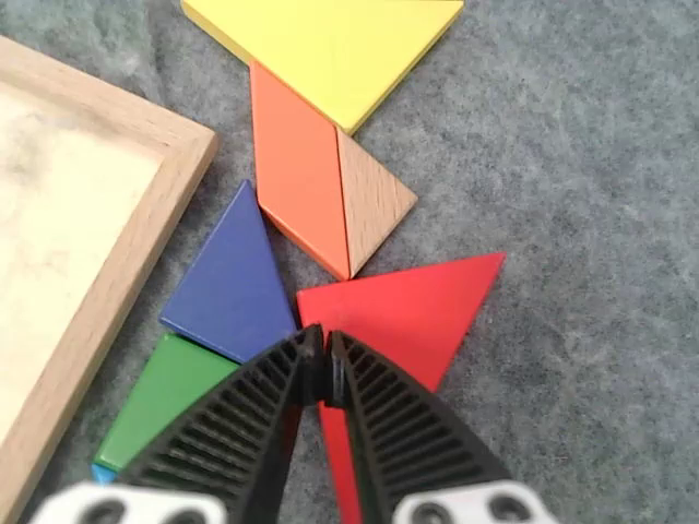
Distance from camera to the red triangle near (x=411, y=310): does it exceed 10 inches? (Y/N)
N
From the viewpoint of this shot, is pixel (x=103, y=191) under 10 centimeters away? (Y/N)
N
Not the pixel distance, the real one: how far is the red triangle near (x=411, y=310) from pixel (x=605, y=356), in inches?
Somewhere around 2.7 inches.
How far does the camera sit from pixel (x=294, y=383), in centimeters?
I'd estimate 10.8 centimeters.
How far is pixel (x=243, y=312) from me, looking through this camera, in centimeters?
Roughly 13.9 centimeters.
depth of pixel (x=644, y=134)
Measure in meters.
I'd estimate 0.186 meters.
